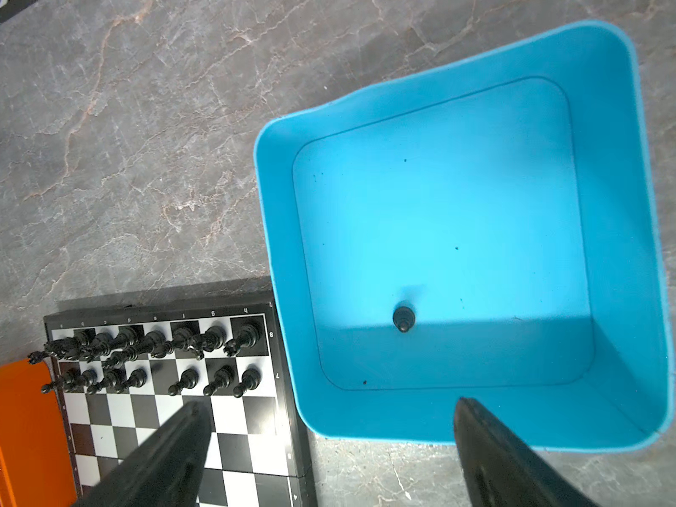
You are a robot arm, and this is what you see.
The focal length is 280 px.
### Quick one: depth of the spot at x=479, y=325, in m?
0.198

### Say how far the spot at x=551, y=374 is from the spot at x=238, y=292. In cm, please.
23.9

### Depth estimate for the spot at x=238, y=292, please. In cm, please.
24.9

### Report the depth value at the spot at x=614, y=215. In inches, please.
5.7

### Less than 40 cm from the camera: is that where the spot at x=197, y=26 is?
yes

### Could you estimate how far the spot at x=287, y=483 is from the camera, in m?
0.233

